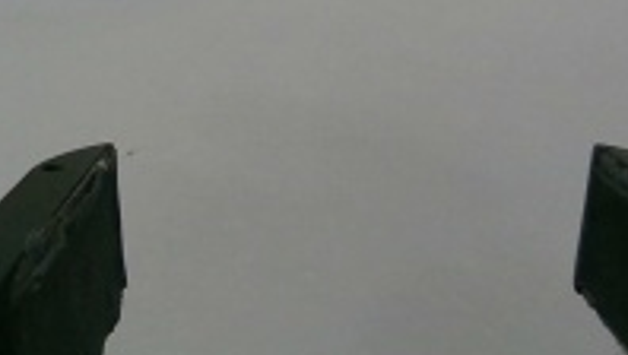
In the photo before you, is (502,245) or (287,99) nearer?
(502,245)

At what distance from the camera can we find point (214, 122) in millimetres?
194

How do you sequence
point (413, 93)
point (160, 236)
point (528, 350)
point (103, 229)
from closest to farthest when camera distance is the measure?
point (103, 229) < point (528, 350) < point (160, 236) < point (413, 93)

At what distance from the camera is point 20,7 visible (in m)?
0.230

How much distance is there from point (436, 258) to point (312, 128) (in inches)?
2.01

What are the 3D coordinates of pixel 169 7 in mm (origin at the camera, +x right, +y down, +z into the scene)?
(-48, -56, 225)

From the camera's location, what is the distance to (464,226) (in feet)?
0.559

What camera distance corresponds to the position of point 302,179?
181 millimetres

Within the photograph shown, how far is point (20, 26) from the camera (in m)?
0.224

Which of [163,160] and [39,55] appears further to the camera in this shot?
[39,55]

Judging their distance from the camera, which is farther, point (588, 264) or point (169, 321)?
point (169, 321)

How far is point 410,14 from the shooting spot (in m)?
0.217

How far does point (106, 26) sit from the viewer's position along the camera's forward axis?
0.221 meters

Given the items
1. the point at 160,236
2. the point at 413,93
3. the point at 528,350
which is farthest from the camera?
the point at 413,93

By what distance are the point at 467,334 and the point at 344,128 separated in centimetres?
6.6

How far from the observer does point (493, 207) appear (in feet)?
0.568

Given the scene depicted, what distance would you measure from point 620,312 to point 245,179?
110 mm

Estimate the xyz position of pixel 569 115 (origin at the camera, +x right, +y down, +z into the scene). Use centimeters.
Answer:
(6.9, -1.7, 18.9)

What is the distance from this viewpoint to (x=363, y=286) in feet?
0.532

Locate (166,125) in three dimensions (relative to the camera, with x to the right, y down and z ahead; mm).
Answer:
(-42, -15, 195)

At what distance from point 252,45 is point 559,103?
0.300 ft

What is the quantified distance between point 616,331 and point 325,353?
7.5 cm

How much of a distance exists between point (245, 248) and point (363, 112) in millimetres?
53
